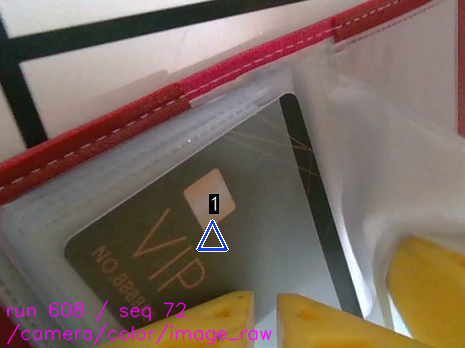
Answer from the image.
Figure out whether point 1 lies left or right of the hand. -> left
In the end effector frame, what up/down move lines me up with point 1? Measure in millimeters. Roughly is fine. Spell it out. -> up eighteen millimetres
